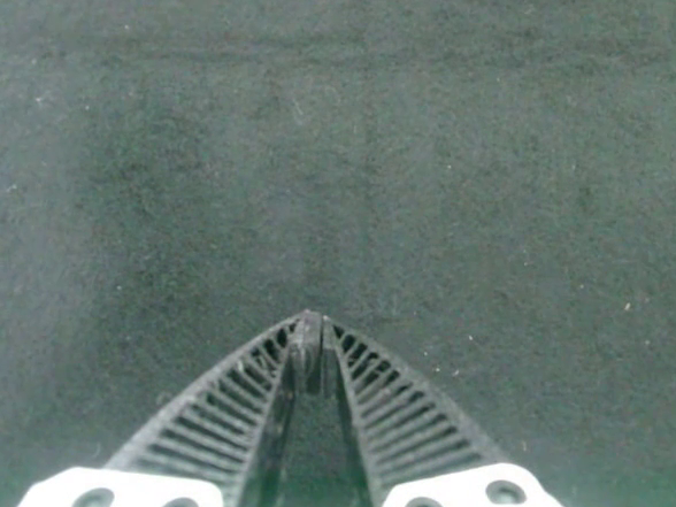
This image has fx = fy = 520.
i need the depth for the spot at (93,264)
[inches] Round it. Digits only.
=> 6
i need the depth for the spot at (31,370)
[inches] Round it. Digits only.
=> 6
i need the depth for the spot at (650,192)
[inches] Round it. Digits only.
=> 7
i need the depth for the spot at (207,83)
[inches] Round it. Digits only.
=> 7
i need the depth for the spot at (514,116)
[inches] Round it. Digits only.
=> 7
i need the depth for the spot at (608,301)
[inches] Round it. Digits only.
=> 6
